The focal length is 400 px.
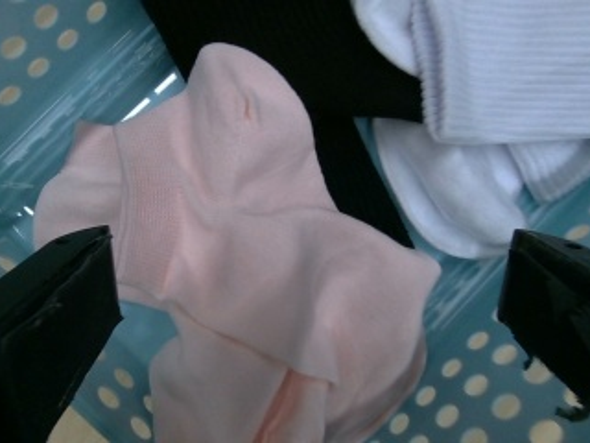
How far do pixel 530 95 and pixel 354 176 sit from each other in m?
0.074

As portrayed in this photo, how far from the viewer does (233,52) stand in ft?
0.457

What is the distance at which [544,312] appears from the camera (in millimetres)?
80

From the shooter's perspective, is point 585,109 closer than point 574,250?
No

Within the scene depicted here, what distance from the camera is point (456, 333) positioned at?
176 millimetres

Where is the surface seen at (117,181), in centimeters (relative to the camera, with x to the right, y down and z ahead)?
(-7.1, -1.6, 15.5)

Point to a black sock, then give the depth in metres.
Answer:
(323, 83), 0.150 metres

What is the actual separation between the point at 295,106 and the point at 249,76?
19 mm

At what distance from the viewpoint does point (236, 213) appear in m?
0.139

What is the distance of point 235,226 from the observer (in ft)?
0.453

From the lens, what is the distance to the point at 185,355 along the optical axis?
13.3cm

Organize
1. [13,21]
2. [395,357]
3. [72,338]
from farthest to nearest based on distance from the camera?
[395,357]
[13,21]
[72,338]

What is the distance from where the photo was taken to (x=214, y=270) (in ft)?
0.448

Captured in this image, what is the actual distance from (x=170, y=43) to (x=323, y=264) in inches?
3.86

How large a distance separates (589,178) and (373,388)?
138 millimetres

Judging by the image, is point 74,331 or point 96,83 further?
point 96,83

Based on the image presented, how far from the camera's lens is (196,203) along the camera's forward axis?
13.8cm

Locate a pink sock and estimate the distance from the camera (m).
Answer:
[249,268], 0.135 m

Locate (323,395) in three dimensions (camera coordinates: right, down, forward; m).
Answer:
(0.010, 0.060, 0.139)
